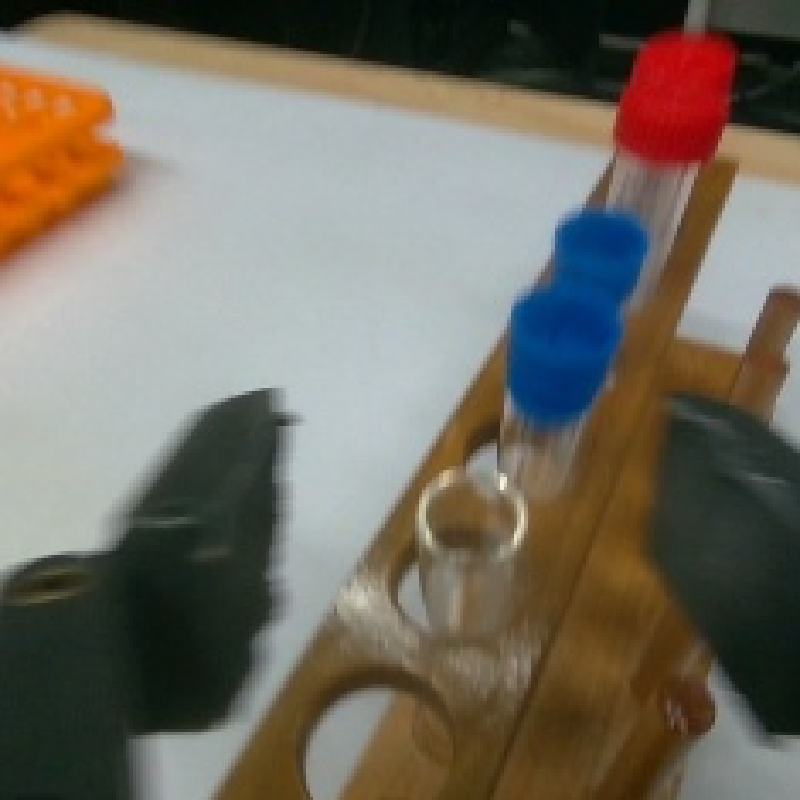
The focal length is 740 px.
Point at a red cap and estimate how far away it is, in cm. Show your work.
Pixel: (672, 114)
Edge pixels: (628, 89), (726, 104)
Size in pixels = sqrt((726 - 628)^2 + (104 - 89)^2) = 99 px
Actual size: about 1.9 cm
Depth = focal length * actual size / size in pixels = 740 * 1.9 / 99 = 14.2 cm
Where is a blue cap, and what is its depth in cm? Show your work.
Pixel: (563, 314)
Edge pixels: (565, 287), (565, 420)
Size in pixels = 420 - 287 = 133 px
Actual size: about 2.0 cm
Depth = focal length * actual size / size in pixels = 740 * 2.0 / 133 = 11.1 cm
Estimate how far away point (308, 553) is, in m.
0.229
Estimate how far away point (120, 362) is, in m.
0.298
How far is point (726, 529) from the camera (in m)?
0.077
